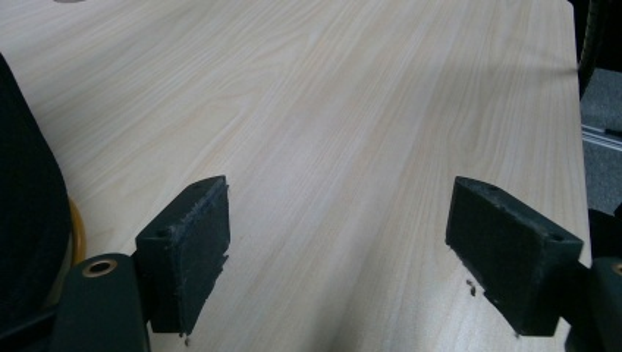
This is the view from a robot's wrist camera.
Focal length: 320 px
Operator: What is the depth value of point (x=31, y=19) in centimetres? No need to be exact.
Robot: Approximately 32 cm
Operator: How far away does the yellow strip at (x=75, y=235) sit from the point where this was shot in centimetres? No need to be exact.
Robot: Approximately 16 cm
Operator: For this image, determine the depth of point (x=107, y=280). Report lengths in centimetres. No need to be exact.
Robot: Approximately 6 cm
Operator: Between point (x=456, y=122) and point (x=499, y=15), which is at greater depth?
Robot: Point (x=499, y=15)
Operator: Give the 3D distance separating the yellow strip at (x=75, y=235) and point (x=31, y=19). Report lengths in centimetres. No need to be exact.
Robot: Approximately 29 cm
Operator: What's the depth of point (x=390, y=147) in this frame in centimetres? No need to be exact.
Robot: Approximately 21 cm
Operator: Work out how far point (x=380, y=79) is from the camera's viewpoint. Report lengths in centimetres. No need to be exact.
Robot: Approximately 26 cm
